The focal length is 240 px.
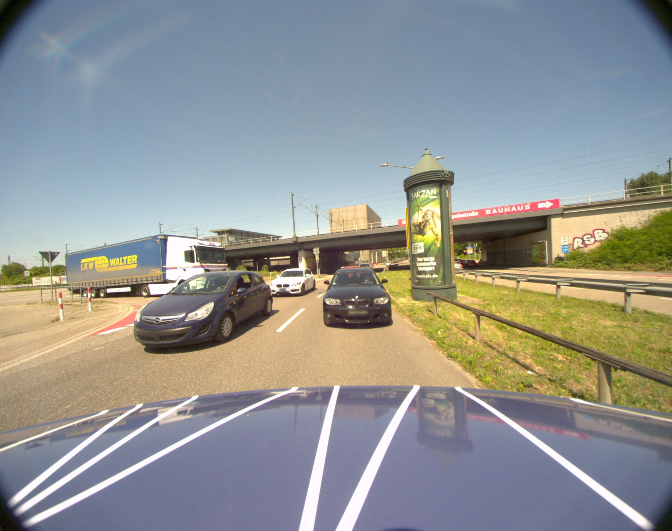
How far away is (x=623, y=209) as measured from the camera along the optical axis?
24484 millimetres

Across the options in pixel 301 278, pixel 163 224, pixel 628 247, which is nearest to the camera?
pixel 301 278

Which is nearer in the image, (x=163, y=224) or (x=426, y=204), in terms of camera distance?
(x=426, y=204)

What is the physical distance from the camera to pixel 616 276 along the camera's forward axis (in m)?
18.0

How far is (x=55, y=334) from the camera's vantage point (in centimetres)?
700

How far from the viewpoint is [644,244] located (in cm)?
1964

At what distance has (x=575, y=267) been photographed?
2397 cm

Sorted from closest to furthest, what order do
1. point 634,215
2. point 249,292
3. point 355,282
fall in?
point 249,292 < point 355,282 < point 634,215

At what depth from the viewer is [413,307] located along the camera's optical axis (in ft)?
25.8

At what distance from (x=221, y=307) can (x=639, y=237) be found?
33.1 metres

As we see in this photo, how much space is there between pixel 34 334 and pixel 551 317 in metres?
15.1

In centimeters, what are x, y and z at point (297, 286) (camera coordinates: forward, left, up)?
(1198, 200, -95)

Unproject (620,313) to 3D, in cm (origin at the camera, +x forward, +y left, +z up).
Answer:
(617, -739, -119)

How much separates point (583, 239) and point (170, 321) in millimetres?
37388

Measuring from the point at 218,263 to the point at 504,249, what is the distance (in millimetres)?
46273

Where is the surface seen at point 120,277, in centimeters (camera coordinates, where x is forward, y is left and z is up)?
(1747, 1608, -66)

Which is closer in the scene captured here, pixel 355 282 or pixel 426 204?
pixel 426 204

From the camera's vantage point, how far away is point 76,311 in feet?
38.3

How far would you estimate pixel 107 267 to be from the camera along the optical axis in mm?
18135

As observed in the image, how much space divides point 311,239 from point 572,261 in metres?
34.0

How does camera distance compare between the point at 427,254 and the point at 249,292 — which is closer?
the point at 249,292

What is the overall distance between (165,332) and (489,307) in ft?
26.6

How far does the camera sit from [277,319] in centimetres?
747
